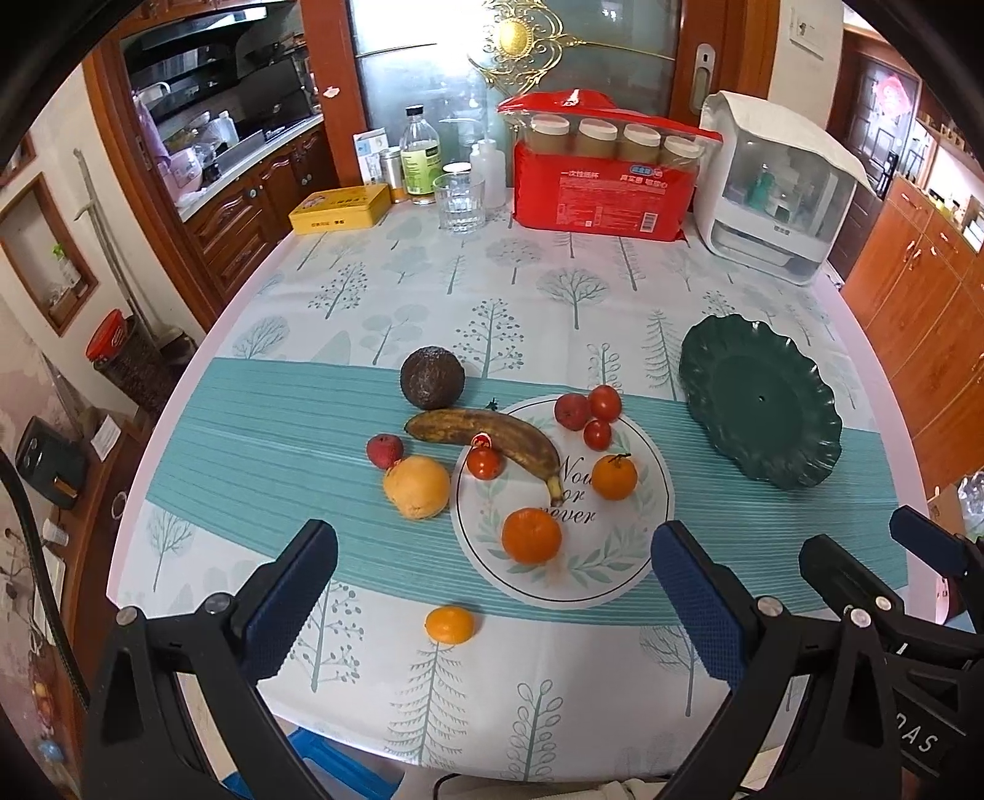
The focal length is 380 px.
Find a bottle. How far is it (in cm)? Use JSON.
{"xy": [418, 143], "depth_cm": 54.0}
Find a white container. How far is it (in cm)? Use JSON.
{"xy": [773, 196], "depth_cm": 40.0}
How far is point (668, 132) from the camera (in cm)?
38.7
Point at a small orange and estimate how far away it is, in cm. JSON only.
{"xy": [531, 534], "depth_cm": 27.3}
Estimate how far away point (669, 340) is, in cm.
42.1
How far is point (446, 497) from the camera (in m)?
0.300
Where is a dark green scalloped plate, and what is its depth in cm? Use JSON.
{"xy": [760, 398], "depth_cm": 36.4}
